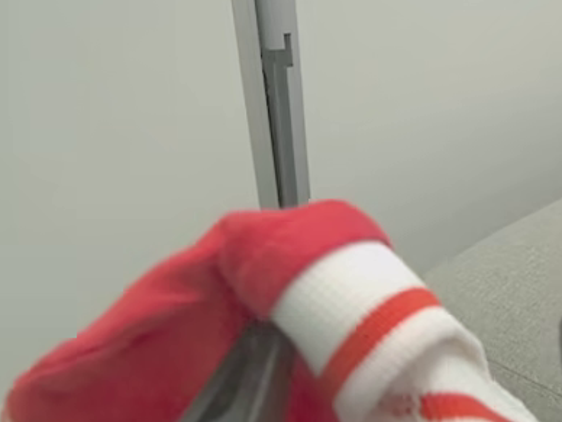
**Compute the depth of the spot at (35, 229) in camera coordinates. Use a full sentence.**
The camera sees the spot at (35, 229) at a depth of 66.7 cm.

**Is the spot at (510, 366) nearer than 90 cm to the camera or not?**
Yes

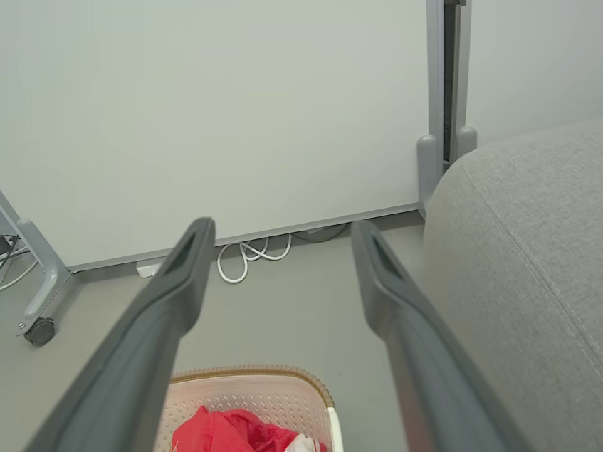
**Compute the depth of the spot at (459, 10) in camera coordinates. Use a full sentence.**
The camera sees the spot at (459, 10) at a depth of 58.6 cm.

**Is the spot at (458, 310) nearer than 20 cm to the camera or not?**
No

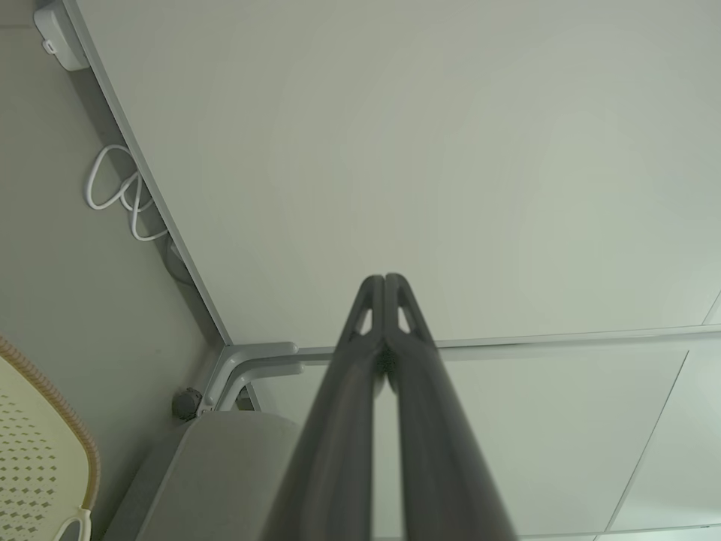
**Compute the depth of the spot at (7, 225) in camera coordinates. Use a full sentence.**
The camera sees the spot at (7, 225) at a depth of 52.9 cm.

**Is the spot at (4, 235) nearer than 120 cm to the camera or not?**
Yes

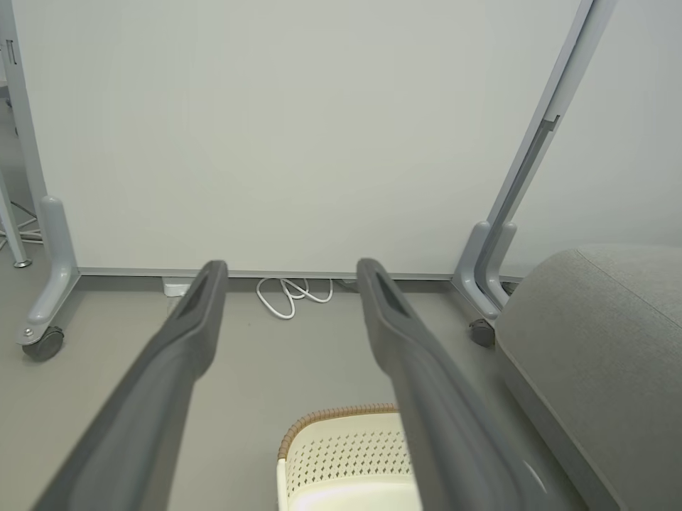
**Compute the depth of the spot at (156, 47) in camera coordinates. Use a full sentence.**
The camera sees the spot at (156, 47) at a depth of 52.2 cm.

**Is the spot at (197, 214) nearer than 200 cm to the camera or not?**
Yes

